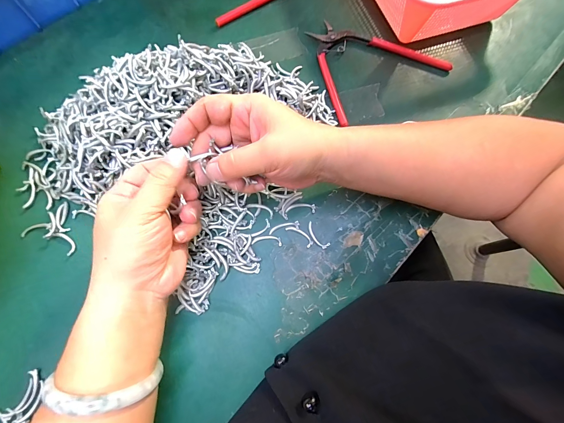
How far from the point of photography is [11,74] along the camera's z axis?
1.082 ft

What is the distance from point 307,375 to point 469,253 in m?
0.990

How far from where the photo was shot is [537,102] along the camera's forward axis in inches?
54.47

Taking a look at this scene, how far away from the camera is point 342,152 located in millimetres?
215

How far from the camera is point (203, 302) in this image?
9.71 inches

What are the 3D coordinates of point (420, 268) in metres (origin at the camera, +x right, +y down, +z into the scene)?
(0.224, 0.092, 0.444)

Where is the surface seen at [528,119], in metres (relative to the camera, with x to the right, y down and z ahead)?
(0.204, -0.076, 0.228)

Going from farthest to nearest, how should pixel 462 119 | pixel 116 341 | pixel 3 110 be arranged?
pixel 3 110
pixel 462 119
pixel 116 341

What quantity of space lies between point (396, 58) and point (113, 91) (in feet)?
1.031

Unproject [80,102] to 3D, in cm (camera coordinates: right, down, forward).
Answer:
(-20.4, -11.0, 27.8)

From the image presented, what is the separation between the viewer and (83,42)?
0.344m

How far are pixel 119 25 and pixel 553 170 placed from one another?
487 millimetres

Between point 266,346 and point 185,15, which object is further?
point 185,15

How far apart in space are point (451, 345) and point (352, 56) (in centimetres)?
31.7

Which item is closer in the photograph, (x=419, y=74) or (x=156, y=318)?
(x=156, y=318)

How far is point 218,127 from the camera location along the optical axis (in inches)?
8.66

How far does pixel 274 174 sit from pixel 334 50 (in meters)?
0.221

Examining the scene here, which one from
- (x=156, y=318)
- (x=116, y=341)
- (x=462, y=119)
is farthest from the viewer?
(x=462, y=119)

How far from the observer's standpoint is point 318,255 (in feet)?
0.863

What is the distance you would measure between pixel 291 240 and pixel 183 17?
0.320 metres

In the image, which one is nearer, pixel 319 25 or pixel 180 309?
pixel 180 309

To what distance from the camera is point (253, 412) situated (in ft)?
0.609

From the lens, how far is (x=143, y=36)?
0.345 m
